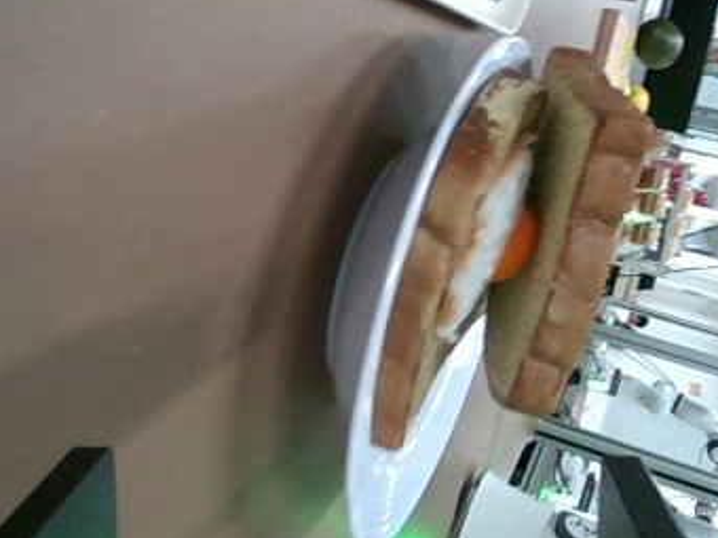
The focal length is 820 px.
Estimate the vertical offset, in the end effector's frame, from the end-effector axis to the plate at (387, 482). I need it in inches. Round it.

3 in down.

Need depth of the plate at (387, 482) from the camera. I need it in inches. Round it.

13 in.

